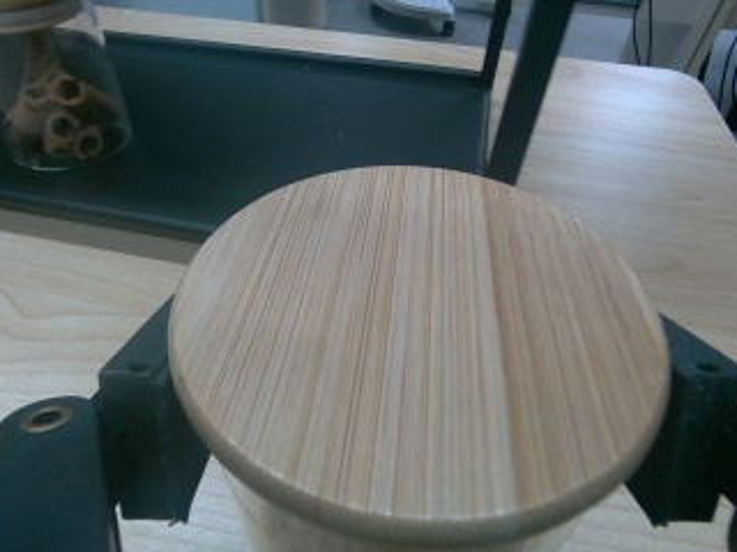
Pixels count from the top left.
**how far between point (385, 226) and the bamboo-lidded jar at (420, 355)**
3 centimetres

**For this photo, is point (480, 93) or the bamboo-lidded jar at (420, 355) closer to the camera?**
the bamboo-lidded jar at (420, 355)

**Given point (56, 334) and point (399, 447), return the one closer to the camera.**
point (399, 447)

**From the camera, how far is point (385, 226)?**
9 centimetres

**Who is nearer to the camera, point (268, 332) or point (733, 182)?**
point (268, 332)

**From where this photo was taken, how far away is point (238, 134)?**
33 centimetres

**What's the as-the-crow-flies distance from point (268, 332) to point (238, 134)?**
29 centimetres

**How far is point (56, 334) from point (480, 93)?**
32 centimetres

